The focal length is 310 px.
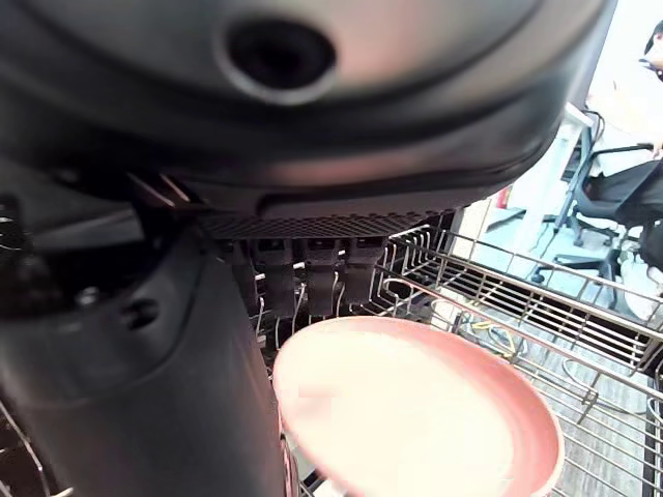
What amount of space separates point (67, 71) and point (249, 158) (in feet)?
0.081

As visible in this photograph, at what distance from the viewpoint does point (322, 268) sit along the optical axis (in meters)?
0.149

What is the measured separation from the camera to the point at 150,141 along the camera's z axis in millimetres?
48

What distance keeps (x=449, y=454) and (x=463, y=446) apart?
0.046 feet

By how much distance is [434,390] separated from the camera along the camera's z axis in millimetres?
267

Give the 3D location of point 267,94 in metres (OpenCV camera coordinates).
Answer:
(-0.009, -0.024, 0.045)

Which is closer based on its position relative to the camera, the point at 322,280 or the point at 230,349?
the point at 230,349

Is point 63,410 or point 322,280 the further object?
point 322,280

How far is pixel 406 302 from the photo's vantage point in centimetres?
48.5

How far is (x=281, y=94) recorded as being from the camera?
4.6cm

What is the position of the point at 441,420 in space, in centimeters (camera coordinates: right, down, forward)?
(8.6, 12.4, 24.0)

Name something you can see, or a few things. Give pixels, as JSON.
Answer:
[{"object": "pink plate", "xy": [415, 413]}, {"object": "dishwasher rack", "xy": [579, 310]}]

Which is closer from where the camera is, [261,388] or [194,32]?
[194,32]

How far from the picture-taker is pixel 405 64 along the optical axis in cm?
4.3

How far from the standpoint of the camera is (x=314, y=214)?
70mm

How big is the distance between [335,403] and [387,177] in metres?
0.219

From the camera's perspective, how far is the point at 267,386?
8.1 cm

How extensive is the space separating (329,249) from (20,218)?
0.320 feet
